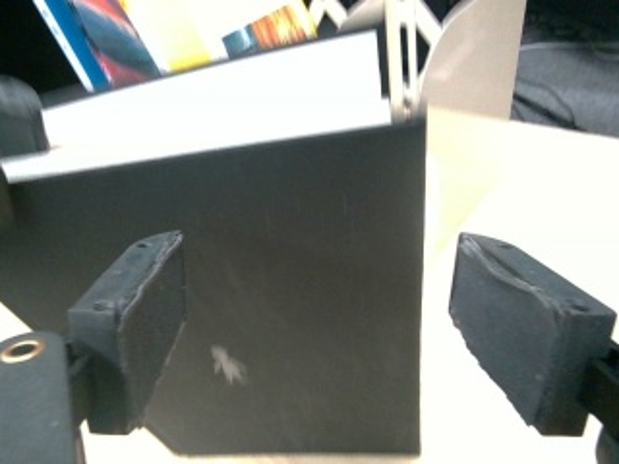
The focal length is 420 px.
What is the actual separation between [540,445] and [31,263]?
0.25m

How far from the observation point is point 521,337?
9.0 cm

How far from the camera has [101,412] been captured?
78 mm

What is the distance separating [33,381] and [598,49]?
2.13 m

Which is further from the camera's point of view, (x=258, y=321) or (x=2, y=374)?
(x=258, y=321)

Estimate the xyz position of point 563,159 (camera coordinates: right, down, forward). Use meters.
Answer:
(0.218, -0.063, 0.375)

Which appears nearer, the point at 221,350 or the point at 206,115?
the point at 206,115

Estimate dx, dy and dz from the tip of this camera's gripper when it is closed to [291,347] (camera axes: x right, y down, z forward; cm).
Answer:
(-0.8, 3.6, 4.2)

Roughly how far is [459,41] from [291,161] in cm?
19.1

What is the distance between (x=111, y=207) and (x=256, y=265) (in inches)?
1.41

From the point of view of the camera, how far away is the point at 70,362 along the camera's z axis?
7.2 centimetres

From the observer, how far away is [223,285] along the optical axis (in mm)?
114

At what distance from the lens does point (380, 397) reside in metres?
0.18

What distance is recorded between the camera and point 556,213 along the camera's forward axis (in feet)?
1.10

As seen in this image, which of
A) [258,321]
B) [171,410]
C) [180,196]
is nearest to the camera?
[180,196]

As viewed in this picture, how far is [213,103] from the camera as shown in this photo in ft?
0.39

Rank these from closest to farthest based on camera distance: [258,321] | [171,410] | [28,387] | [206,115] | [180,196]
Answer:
[28,387]
[180,196]
[206,115]
[258,321]
[171,410]

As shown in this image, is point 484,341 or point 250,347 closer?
point 484,341

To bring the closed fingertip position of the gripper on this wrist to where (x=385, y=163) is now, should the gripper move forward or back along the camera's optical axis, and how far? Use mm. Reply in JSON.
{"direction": "back", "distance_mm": 34}

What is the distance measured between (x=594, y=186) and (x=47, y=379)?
393 millimetres

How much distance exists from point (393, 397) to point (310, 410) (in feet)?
0.13

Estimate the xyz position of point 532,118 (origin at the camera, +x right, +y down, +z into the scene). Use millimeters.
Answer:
(751, -383, 1464)

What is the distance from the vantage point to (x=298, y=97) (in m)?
0.09

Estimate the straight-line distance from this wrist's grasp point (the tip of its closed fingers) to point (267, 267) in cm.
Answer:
1.5

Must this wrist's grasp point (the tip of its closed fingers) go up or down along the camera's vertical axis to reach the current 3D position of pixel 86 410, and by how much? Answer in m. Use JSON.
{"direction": "down", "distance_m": 0.026}

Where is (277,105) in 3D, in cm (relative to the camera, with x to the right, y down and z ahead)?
(-0.7, -2.9, 9.6)

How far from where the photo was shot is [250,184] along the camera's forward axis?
0.08 m
